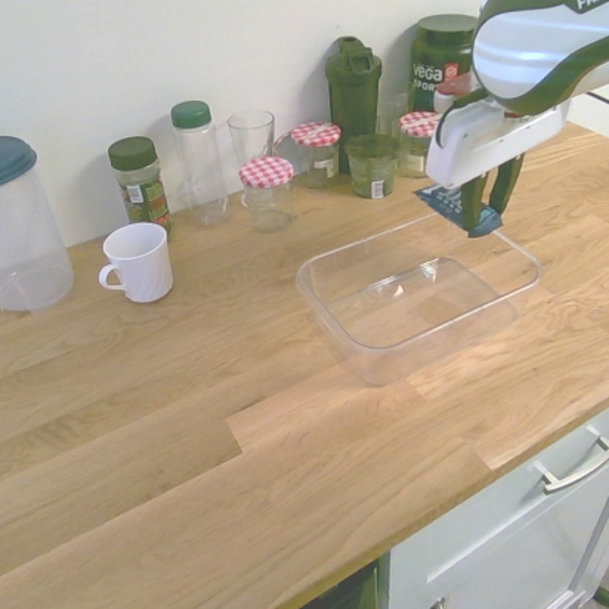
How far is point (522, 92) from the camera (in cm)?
44.7
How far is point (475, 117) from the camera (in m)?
0.582
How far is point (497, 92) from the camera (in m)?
0.465
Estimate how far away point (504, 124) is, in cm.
61.5
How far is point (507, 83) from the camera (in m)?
0.450
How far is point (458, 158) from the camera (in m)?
0.593
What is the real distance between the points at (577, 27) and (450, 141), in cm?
19.6
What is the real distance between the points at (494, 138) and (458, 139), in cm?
6.2
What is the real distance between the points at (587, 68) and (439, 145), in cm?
19.8
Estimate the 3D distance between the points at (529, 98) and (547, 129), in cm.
24.5
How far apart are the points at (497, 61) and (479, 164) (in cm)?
18.5
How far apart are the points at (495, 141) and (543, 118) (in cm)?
7.8
